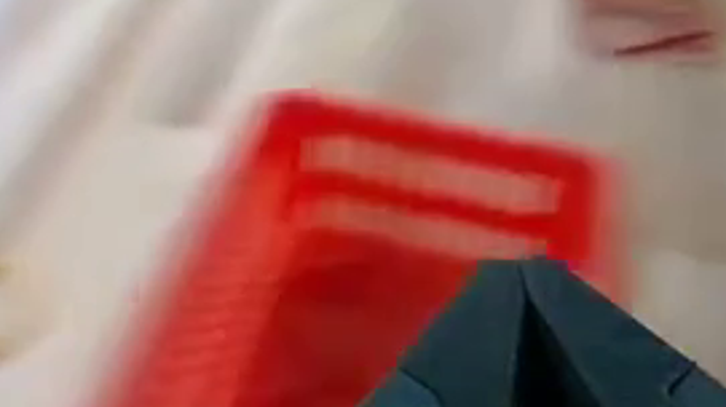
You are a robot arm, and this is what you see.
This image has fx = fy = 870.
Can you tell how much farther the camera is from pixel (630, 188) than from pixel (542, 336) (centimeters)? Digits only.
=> 25.1
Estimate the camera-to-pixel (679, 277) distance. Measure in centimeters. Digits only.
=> 30.6
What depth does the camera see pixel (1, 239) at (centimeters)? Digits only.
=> 31.3
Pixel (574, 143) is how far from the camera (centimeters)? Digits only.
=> 35.0
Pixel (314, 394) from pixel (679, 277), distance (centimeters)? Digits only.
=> 13.6
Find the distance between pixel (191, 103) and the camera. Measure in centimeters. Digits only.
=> 36.0
